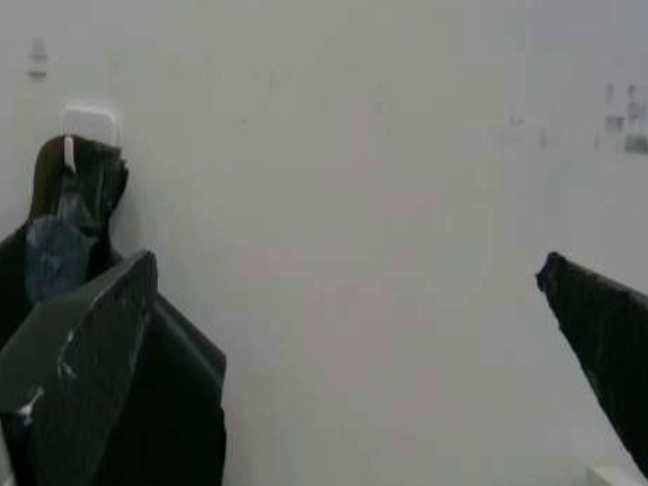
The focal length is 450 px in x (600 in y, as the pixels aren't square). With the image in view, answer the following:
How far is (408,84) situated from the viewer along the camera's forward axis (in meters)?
0.45

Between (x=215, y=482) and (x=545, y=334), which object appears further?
(x=545, y=334)

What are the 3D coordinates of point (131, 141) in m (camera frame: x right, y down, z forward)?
(-0.185, -0.073, 0.426)

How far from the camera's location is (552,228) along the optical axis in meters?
0.45

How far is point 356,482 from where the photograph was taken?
439 mm

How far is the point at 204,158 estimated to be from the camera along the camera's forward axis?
1.415 ft

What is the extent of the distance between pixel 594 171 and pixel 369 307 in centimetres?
24.3

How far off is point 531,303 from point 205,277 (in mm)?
317

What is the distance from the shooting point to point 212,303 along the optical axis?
0.43 metres

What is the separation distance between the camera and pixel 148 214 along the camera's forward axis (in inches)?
16.74

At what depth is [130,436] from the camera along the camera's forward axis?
37.0 centimetres

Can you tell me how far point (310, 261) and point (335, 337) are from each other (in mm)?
60

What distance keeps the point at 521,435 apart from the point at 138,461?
35.8 centimetres

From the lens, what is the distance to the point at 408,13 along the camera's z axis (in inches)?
17.56

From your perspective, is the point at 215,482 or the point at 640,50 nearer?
the point at 215,482

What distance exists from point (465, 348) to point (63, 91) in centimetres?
43.2

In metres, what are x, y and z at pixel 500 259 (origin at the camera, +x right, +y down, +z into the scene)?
(0.171, 0.012, 0.450)

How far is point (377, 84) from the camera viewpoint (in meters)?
0.44

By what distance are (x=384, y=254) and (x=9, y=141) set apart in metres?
0.37

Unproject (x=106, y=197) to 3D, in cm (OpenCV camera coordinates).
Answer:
(-18.7, -2.9, 37.9)
